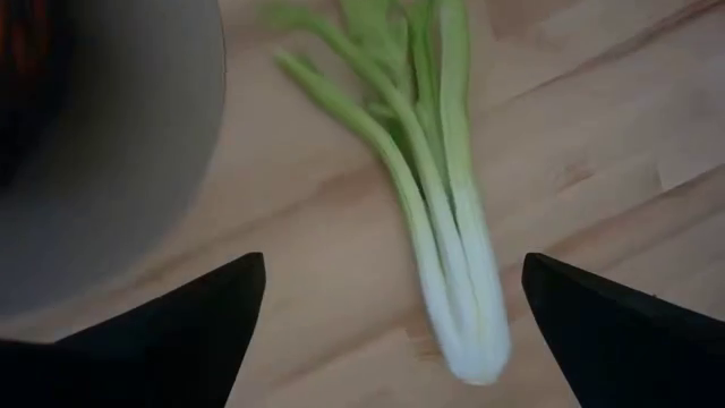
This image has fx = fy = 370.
[request] Camera-to-surface at (187, 121) range? Give it in cm. Format: JSON
[reply] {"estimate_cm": 26.4}
[request] How far is the surface at (445, 111) from me, looking through this camera? Give it in cm. Format: JSON
[reply] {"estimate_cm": 27.1}
[request] Determine whether the surface at (352, 220) or the surface at (648, 350) is closer to the camera. Format: JSON
[reply] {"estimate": "surface at (648, 350)"}
[request] Checking: how far is the surface at (363, 77) from my camera right now? Give it in cm. Format: JSON
[reply] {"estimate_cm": 27.0}
[request] Tell me the distance from the viewpoint to the surface at (134, 271). Give it in cm. Format: JSON
[reply] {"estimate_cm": 27.7}
[request] what's the real distance the surface at (134, 271) to the surface at (187, 121)
Give it in cm. Format: JSON
[reply] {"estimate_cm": 12.1}
[request] For the log: distance between the surface at (105, 99) and the surface at (352, 220)? Give it in cm. Format: JSON
[reply] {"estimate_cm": 19.6}
